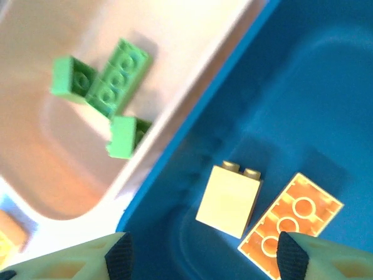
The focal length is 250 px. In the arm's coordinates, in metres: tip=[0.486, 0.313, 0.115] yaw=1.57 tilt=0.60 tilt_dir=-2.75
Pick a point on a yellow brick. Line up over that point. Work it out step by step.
Yellow brick: at (229, 201)
Spot straight below the gripper: (230, 216)
Offset right in the picture ≈ 0.000 m
Offset up in the picture ≈ 0.010 m
Picture right, in the arm's axes = (cos(yaw), sin(yaw)) = (cos(1.57), sin(1.57)) = (0.001, 1.000)
Picture up, in the arm's axes = (-sin(yaw), cos(yaw)) = (-1.000, 0.001)
Move = offset right * picture right + offset up * picture up = 0.000 * (0.001, 1.000) + 0.010 * (-1.000, 0.001) = (-0.010, 0.000) m
Target = tip + move = (0.486, 0.313) + (-0.010, 0.000) = (0.476, 0.313) m
Length of the move = sqrt((-0.010)^2 + 0.000^2) = 0.010 m
Already lined up (within 0.02 m)? 0.010 < 0.02, so yes
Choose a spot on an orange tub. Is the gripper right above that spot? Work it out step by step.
Orange tub: at (63, 163)
Spot straight below the gripper: (230, 216)
Offset right in the picture ≈ -0.156 m
Offset up in the picture ≈ 0.038 m
Picture right, in the arm's axes = (cos(yaw), sin(yaw)) = (cos(1.57), sin(1.57)) = (0.001, 1.000)
Picture up, in the arm's axes = (-sin(yaw), cos(yaw)) = (-1.000, 0.001)
Move = offset right * picture right + offset up * picture up = -0.156 * (0.001, 1.000) + 0.038 * (-1.000, 0.001) = (-0.038, -0.156) m
Target = tip + move = (0.486, 0.313) + (-0.038, -0.156) = (0.448, 0.157) m
Length of the move = sqrt((-0.038)^2 + (-0.156)^2) = 0.161 m
Lined up (within 0.02 m)? 0.161 >= 0.02, so no
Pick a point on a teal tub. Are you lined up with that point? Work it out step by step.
Teal tub: at (326, 94)
Spot straight below the gripper: (230, 216)
Offset right in the picture ≈ 0.066 m
Offset up in the picture ≈ 0.082 m
Picture right, in the arm's axes = (cos(yaw), sin(yaw)) = (cos(1.57), sin(1.57)) = (0.001, 1.000)
Picture up, in the arm's axes = (-sin(yaw), cos(yaw)) = (-1.000, 0.001)
Move = offset right * picture right + offset up * picture up = 0.066 * (0.001, 1.000) + 0.082 * (-1.000, 0.001) = (-0.082, 0.066) m
Target = tip + move = (0.486, 0.313) + (-0.082, 0.066) = (0.404, 0.379) m
Length of the move = sqrt((-0.082)^2 + 0.066^2) = 0.105 m
Lined up (within 0.02 m)? 0.105 >= 0.02, so no
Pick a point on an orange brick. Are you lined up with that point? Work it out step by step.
Orange brick: at (291, 222)
Spot straight below the gripper: (230, 216)
Offset right in the picture ≈ 0.038 m
Offset up in the picture ≈ -0.004 m
Picture right, in the arm's axes = (cos(yaw), sin(yaw)) = (cos(1.57), sin(1.57)) = (0.001, 1.000)
Picture up, in the arm's axes = (-sin(yaw), cos(yaw)) = (-1.000, 0.001)
Move = offset right * picture right + offset up * picture up = 0.038 * (0.001, 1.000) + (-0.004) * (-1.000, 0.001) = (0.004, 0.038) m
Target = tip + move = (0.486, 0.313) + (0.004, 0.038) = (0.490, 0.351) m
Length of the move = sqrt(0.004^2 + 0.038^2) = 0.038 m
Lined up (within 0.02 m)? 0.038 >= 0.02, so no
